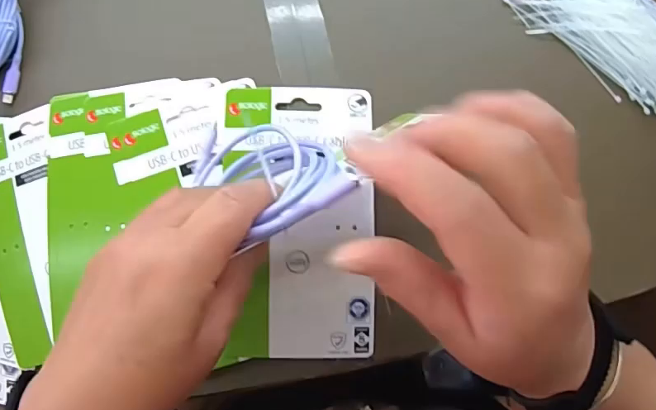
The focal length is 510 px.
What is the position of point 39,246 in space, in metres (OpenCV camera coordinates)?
(-0.199, 0.027, 0.310)

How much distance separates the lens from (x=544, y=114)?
161mm

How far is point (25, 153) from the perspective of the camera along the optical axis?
318 mm

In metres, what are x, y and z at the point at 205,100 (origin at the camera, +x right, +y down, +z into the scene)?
(-0.083, -0.073, 0.336)

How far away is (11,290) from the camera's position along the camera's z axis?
0.991 feet

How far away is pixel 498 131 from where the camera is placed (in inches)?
6.05

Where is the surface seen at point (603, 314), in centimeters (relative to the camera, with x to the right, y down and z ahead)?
(13.4, 5.0, 21.4)

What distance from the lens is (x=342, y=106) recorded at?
13.58 inches

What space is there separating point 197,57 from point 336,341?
22.6cm

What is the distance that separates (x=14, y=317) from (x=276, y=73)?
25.4 cm

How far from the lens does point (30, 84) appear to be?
1.283ft

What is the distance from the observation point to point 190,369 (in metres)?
0.184

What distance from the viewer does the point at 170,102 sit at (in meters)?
0.334

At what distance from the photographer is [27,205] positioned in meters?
0.313
